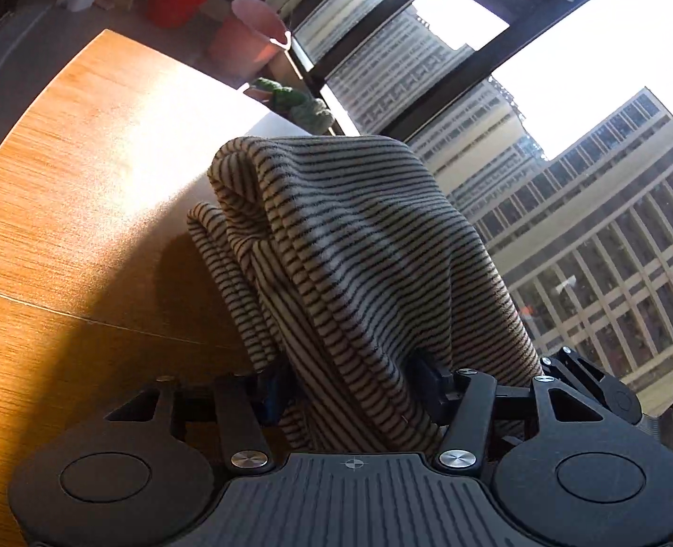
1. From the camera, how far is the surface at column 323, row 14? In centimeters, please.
About 176.1 centimeters.
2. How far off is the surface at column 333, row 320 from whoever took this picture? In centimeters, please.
About 11.0 centimeters.
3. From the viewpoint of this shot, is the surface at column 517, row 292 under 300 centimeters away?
Yes.
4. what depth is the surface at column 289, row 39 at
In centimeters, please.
About 163.7 centimeters.
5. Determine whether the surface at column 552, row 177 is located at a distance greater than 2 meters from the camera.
No.
